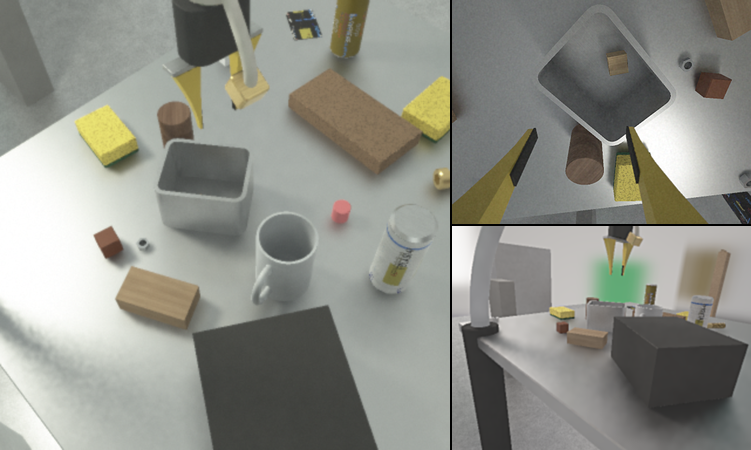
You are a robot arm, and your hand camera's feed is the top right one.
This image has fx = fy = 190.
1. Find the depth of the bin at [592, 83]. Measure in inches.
10.5in or so.
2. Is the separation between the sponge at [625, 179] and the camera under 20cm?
Nope
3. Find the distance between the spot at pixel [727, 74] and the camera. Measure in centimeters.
Estimated at 27.2cm.
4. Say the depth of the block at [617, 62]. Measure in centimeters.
22.9cm or so.
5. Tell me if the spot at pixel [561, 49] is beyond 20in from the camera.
Nope
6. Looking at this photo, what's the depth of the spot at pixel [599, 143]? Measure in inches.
About 10.6in from the camera.
